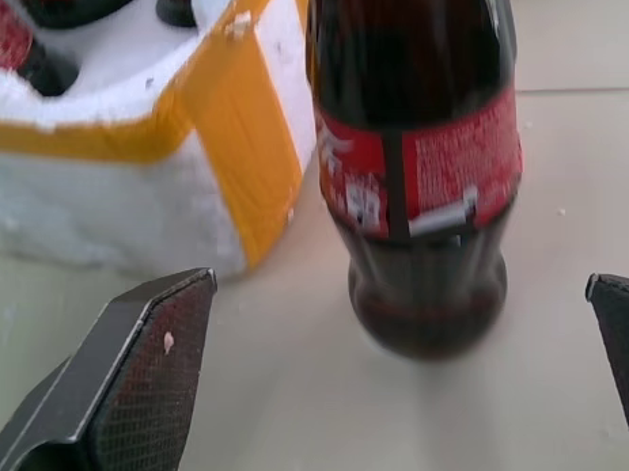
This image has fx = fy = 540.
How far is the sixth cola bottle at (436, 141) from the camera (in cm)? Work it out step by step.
Real span ≈ 4.8 cm
Endpoints: (318, 149), (518, 137)
Span in the image = sqrt((518 - 318)^2 + (149 - 137)^2) = 200 px
Depth = focal length * real span / span in the image = 540 * 4.8 / 200 = 13.0 cm
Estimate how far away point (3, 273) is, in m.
0.271
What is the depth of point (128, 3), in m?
0.272
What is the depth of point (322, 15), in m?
0.104
